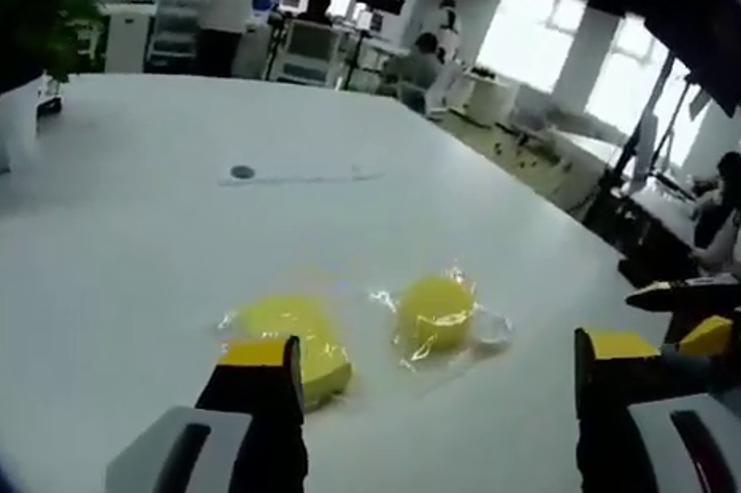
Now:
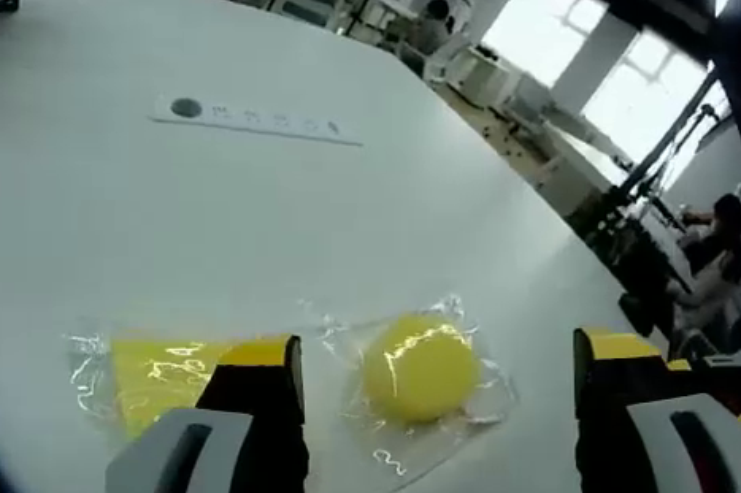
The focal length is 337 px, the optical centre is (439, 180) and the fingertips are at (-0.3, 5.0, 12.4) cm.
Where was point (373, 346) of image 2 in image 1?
[404, 302]
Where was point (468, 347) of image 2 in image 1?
[473, 296]
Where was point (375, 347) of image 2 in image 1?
[405, 303]
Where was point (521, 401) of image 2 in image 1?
[522, 337]
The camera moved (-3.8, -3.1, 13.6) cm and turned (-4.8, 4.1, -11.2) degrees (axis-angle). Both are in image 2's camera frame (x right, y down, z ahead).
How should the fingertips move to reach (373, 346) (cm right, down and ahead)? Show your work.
Same point in image 1: (404, 302)
Lens distortion: too large to triangulate
Depth ≈ 20.2 cm
Right of the camera ≈ -4.4 cm
Down from the camera ≈ 11.0 cm
From the fingertips = (right, down, depth) - fingertips = (-4.4, 11.0, 20.2) - (-0.3, 5.0, 12.4) = (-4.1, 6.0, 7.8) cm
Between the fingers? no
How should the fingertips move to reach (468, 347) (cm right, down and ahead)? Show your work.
Same point in image 1: (473, 296)
Lens distortion: too large to triangulate
Depth ≈ 22.9 cm
Right of the camera ≈ 2.2 cm
Down from the camera ≈ 12.5 cm
From the fingertips = (right, down, depth) - fingertips = (2.2, 12.5, 22.9) - (-0.3, 5.0, 12.4) = (2.5, 7.5, 10.5) cm
Between the fingers? no
